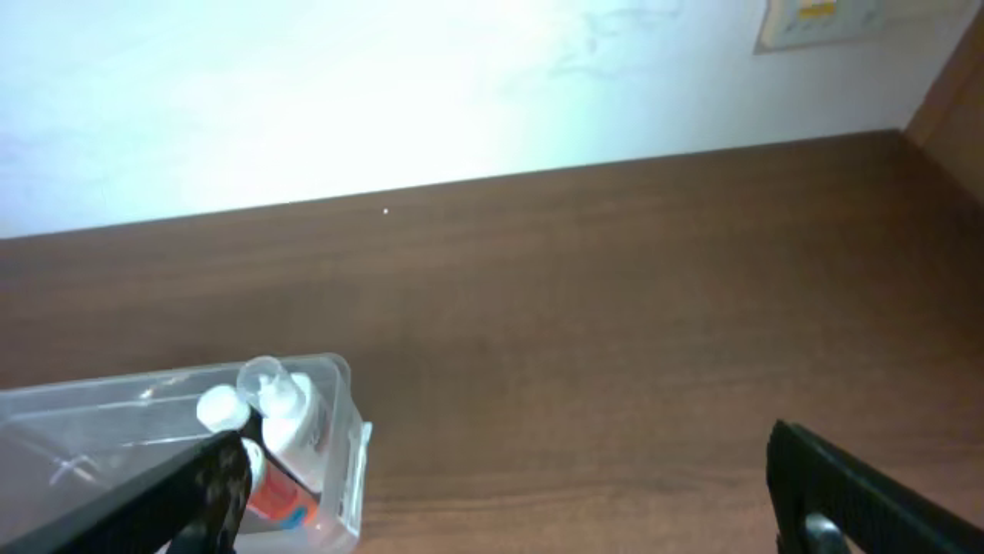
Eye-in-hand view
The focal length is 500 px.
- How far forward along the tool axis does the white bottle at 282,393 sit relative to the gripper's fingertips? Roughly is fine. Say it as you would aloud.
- eight inches
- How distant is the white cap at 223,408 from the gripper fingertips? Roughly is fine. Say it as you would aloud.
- twelve inches
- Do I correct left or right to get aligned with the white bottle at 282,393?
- left
